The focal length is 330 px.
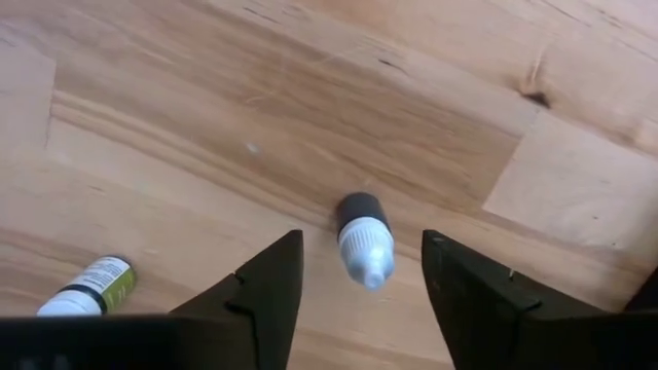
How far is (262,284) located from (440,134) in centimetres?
9.3

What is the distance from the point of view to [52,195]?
133 mm

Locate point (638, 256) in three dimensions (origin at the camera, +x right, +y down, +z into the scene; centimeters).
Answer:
(13.9, 3.2, 15.0)

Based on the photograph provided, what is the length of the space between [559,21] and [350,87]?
0.258ft

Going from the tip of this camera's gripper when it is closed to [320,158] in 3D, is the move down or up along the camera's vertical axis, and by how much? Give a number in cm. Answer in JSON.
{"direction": "up", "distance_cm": 2.9}

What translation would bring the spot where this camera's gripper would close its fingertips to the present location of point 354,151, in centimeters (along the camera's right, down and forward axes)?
(-0.2, -3.2, 2.2)

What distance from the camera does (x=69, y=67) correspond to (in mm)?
119

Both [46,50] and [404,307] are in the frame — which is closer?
[46,50]

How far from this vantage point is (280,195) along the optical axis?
13.6cm

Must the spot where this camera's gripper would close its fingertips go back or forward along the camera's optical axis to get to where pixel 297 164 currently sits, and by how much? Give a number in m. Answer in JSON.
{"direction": "forward", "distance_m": 0.023}

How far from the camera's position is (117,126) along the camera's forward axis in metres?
0.126

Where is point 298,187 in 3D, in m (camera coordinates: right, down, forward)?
(-0.014, 0.000, 0.135)

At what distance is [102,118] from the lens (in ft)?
0.408

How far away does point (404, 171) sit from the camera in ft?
0.441

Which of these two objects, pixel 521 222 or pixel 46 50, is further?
pixel 521 222

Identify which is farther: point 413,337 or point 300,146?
point 413,337

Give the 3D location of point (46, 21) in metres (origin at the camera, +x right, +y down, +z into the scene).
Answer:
(-0.098, -0.057, 0.114)

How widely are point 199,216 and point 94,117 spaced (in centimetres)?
5.3

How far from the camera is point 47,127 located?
0.125m

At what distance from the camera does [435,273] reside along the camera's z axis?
9.3 cm

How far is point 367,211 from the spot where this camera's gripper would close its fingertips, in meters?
0.020

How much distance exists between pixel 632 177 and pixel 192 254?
189mm

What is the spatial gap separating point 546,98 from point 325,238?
0.103 m

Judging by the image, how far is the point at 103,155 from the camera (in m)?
0.129

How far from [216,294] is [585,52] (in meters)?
0.147
